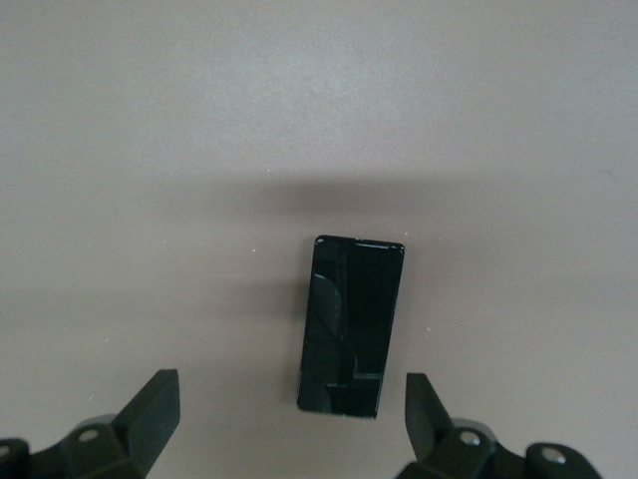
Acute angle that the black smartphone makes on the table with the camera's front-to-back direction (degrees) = 5
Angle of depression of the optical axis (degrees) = 76
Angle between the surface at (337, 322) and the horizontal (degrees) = 1
